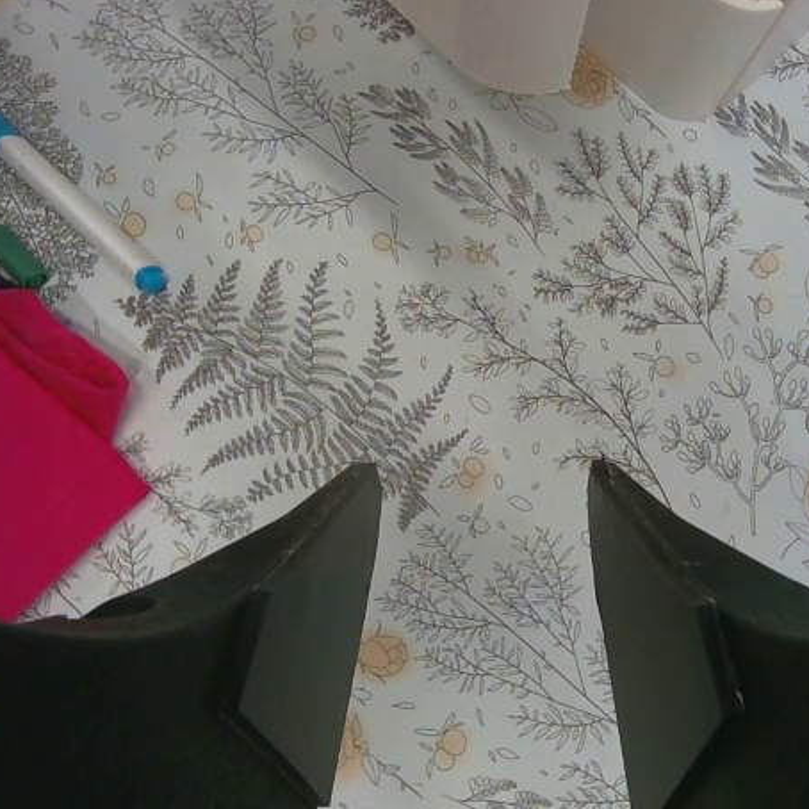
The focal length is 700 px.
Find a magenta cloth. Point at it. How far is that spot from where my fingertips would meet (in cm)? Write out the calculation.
Where the fingertips would meet: at (482, 479), depth ≈ 14.9 cm
Magenta cloth: at (27, 480), depth ≈ 27.1 cm
Ahead = object depth − fingertip depth = 27.1 − 14.9 = 12.2 cm
Right of the fingertips ≈ -17.9 cm
Down from the fingertips ≈ 1.6 cm
Distance = √(ahead² + right² + down²) = √(12.2² + (-17.9)² + 1.6²) = 21.7 cm
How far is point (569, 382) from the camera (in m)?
0.30
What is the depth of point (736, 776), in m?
0.07
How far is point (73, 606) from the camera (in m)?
0.28
